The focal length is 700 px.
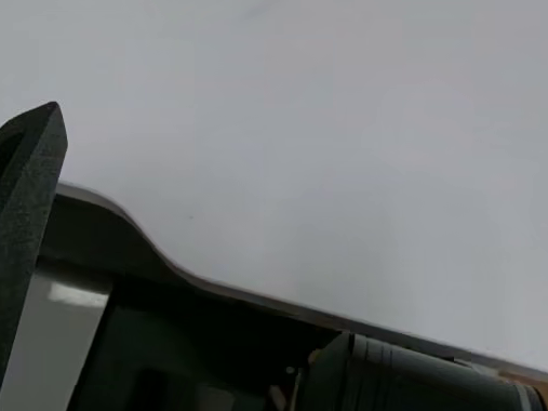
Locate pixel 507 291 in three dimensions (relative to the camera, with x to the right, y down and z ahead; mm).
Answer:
(95, 34, 288)

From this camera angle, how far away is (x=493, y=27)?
1.111 feet

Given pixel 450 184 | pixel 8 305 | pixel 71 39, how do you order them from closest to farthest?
pixel 8 305 < pixel 450 184 < pixel 71 39

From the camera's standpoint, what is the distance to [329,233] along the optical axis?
29.8cm

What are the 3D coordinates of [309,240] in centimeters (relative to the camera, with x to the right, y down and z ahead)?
(1.5, 1.4, 29.7)

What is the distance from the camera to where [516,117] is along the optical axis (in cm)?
31.9

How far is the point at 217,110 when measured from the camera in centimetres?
32.0

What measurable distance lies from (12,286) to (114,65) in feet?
0.818

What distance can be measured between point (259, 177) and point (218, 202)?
0.069ft

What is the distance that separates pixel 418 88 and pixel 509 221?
7.4 cm

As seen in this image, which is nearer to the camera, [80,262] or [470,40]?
[80,262]

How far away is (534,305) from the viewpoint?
28.6cm

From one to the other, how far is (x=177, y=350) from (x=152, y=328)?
0.048ft

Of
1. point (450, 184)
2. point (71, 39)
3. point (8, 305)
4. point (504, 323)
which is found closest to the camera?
point (8, 305)

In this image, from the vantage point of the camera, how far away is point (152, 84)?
325 mm

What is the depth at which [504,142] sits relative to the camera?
31.4 centimetres

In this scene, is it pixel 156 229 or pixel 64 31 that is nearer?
pixel 156 229

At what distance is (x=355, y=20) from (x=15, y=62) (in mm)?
165

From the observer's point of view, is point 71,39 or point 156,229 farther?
point 71,39

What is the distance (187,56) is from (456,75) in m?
0.128

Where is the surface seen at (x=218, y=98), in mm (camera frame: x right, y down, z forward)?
(-26, -50, 322)

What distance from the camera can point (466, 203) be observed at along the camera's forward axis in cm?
30.3

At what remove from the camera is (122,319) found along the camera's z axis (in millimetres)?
311
